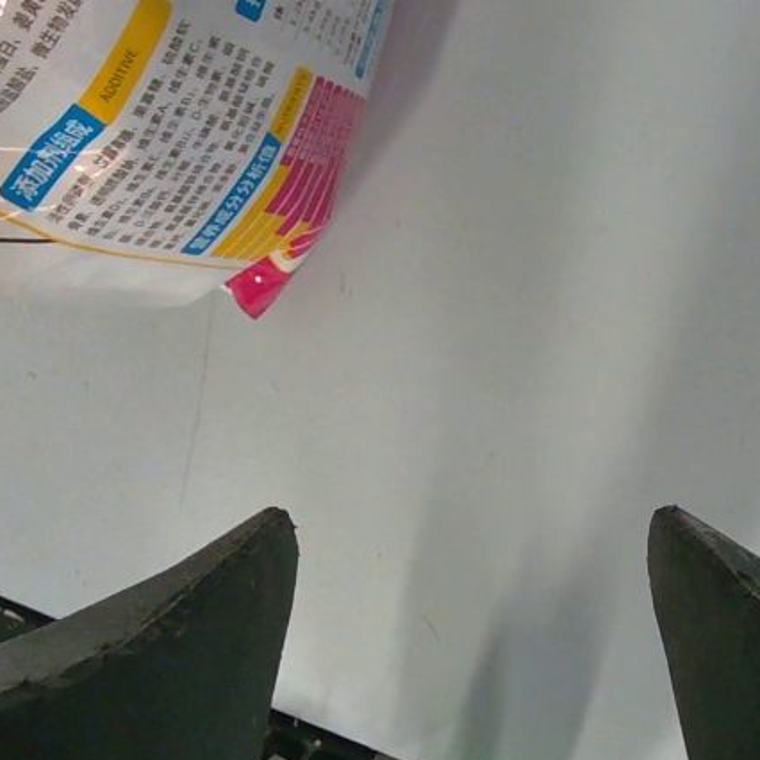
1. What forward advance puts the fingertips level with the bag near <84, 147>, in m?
0.100 meters
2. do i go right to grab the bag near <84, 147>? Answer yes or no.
No
